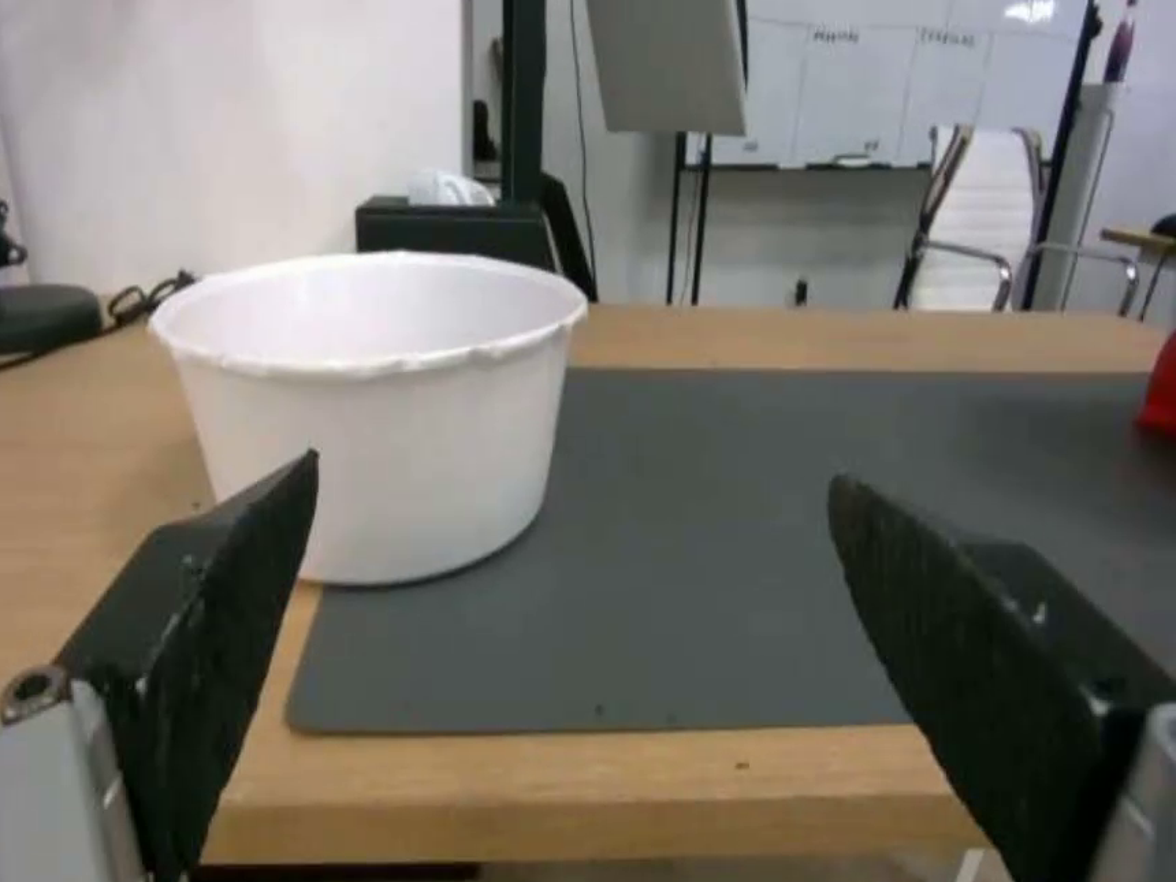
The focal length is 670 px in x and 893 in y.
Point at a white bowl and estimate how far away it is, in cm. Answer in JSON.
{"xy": [412, 367], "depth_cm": 27.0}
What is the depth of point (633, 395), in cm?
55.4
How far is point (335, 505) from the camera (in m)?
0.297
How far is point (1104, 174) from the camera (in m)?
2.830
